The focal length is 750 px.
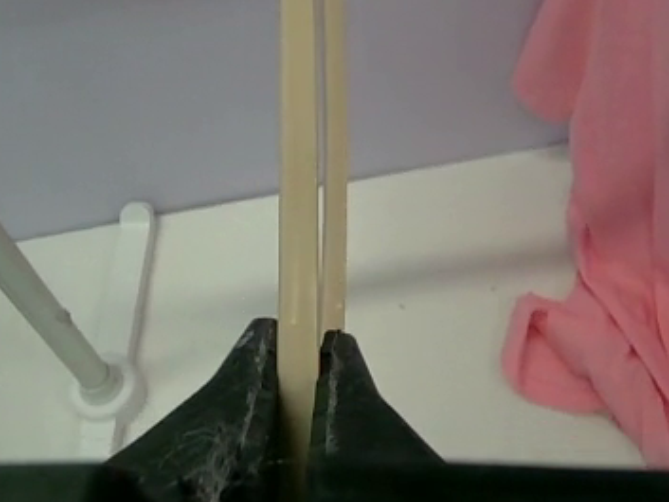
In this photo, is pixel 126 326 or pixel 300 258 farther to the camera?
pixel 126 326

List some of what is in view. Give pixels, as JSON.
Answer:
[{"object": "wooden hanger", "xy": [294, 84]}]

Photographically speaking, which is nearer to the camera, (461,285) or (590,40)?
(590,40)

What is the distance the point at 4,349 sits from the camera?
25.91 inches

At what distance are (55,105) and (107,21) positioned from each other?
93 mm

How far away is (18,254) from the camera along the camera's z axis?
0.44m

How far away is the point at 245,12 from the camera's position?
56.3cm

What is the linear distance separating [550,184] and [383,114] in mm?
176

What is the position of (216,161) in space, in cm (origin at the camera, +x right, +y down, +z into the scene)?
(-10.7, -8.1, 68.3)

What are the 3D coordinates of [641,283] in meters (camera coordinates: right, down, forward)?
(0.252, 0.027, 0.609)

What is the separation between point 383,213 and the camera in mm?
706

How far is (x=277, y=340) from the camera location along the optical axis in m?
0.13

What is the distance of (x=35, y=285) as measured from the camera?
46.7 cm

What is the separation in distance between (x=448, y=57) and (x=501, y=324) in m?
0.23

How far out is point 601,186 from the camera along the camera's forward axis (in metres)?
0.60

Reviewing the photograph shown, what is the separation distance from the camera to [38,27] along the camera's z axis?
54.4cm

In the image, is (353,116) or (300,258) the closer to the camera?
(300,258)

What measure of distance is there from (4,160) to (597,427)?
539 mm
